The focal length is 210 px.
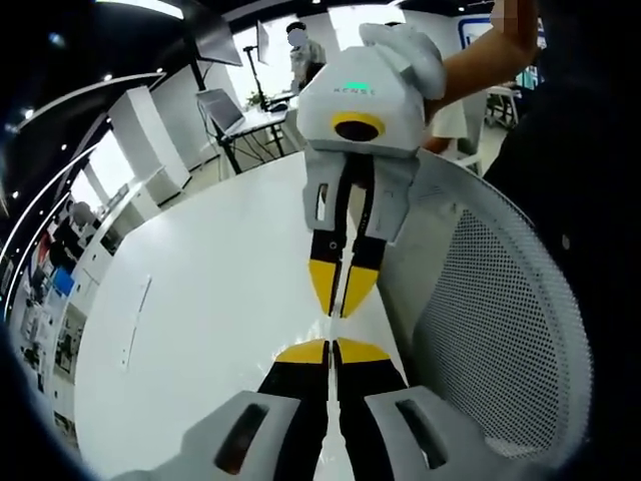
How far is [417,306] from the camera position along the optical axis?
0.849 feet

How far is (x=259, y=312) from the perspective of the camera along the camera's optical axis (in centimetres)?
30.8

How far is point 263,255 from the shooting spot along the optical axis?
396mm

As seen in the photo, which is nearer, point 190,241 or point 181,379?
point 181,379

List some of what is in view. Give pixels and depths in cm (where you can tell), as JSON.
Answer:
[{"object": "glossy white table", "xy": [200, 311], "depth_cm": 33.4}, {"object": "standing person", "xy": [300, 51]}]

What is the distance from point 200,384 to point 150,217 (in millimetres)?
3298

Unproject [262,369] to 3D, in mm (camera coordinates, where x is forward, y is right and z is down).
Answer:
(241, -87, 172)

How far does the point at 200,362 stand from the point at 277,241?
10.71 inches

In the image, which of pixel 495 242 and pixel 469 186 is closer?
pixel 495 242

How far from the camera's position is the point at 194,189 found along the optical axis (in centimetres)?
318.7

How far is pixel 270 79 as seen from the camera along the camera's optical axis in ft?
9.248

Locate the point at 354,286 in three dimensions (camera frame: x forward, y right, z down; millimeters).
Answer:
(157, 20, 33)

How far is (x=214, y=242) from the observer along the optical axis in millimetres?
475

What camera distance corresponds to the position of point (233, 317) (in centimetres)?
31.1

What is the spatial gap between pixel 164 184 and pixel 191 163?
100.1 cm

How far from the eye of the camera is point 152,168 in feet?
9.801

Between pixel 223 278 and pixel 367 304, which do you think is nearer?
pixel 367 304

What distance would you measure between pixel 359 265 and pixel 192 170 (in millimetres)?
5296
